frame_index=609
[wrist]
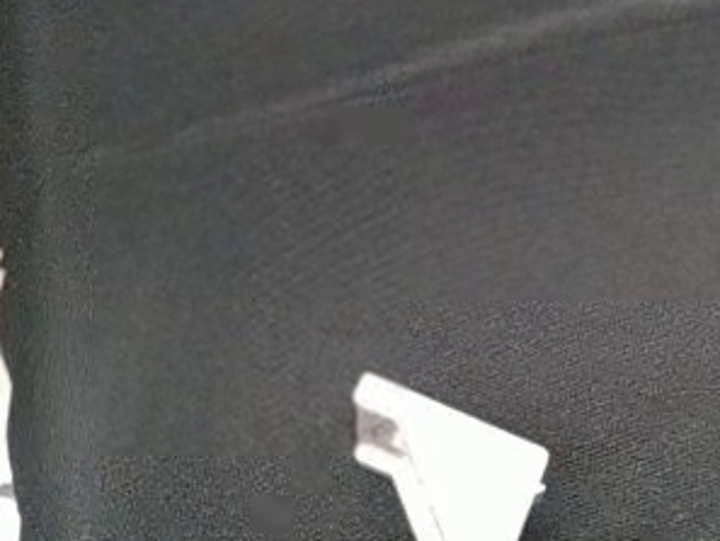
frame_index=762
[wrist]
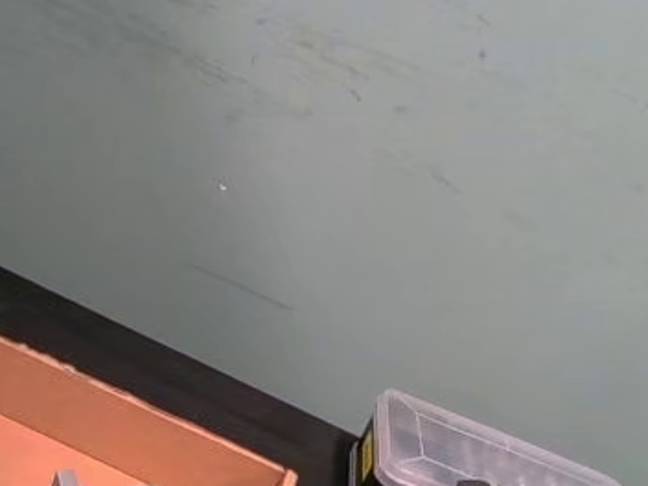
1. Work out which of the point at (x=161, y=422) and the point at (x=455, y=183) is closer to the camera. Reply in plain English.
Should be the point at (x=161, y=422).
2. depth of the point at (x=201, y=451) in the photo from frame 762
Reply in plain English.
Estimated at 0.330 metres.
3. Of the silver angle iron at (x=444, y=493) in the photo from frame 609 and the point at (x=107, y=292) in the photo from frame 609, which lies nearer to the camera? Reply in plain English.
The silver angle iron at (x=444, y=493) in the photo from frame 609 is closer.
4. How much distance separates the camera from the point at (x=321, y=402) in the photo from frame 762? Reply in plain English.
Estimated at 0.759 metres.
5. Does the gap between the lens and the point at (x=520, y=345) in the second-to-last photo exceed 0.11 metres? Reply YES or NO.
YES.
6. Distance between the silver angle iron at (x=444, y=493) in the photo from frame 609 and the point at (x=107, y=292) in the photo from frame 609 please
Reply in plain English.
It's about 0.108 metres.
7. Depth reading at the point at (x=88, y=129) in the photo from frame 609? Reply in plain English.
Its depth is about 0.268 metres.
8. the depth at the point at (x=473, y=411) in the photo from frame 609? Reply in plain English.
Estimated at 0.222 metres.
